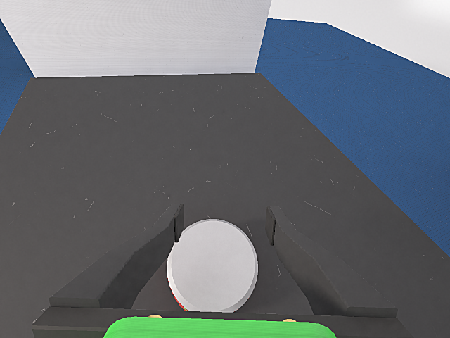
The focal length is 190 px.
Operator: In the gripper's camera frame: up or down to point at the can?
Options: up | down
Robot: down
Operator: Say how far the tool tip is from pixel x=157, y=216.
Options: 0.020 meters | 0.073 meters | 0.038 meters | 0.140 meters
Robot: 0.140 meters
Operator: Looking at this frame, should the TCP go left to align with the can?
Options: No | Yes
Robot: Yes
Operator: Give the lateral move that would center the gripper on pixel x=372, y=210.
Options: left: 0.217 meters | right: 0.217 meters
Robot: right: 0.217 meters
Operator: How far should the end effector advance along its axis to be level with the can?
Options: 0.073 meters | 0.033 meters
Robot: 0.033 meters
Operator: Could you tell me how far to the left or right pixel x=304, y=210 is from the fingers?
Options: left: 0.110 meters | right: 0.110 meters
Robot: right: 0.110 meters
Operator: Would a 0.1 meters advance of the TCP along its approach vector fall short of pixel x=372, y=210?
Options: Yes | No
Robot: Yes
